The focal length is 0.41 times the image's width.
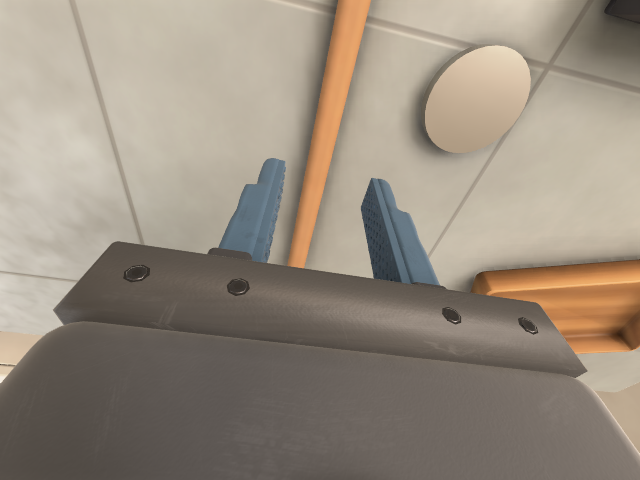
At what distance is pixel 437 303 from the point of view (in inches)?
2.69

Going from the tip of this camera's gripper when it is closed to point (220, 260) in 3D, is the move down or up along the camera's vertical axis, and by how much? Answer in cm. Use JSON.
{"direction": "down", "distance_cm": 3.5}

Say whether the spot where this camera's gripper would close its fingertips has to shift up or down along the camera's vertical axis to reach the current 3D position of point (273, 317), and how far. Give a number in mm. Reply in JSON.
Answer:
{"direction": "down", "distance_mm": 45}

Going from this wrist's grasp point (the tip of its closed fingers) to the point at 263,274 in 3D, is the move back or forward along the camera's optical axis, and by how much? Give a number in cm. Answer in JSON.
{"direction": "back", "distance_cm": 8.6}

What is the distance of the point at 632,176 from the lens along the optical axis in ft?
0.77

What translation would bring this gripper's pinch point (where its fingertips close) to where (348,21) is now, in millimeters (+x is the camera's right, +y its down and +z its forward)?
(13, -94, 7)

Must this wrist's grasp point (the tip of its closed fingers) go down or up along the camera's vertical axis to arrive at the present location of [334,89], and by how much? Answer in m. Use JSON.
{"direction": "up", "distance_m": 0.068}

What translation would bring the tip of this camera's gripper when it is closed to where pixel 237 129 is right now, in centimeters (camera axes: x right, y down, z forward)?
(-6.6, -5.5, 6.1)

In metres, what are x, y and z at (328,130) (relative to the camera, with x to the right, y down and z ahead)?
(0.006, -0.078, 0.196)

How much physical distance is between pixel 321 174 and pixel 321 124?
0.126 ft

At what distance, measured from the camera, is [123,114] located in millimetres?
204

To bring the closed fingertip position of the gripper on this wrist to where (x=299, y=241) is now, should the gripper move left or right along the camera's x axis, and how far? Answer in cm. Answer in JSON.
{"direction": "left", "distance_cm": 2.3}

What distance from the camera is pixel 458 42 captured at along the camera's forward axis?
0.17m

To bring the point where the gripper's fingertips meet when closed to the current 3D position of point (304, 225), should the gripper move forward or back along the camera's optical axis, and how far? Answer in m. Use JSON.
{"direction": "forward", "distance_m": 0.101}

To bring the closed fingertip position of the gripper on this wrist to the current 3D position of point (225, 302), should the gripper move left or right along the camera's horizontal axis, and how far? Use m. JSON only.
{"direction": "left", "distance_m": 0.022}

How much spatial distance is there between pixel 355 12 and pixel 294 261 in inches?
7.93

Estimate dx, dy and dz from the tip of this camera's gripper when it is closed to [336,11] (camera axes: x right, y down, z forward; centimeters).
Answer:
(0.7, -10.2, 0.9)

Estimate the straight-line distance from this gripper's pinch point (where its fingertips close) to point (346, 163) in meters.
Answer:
0.09

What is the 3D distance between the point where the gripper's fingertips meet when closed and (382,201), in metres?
0.04
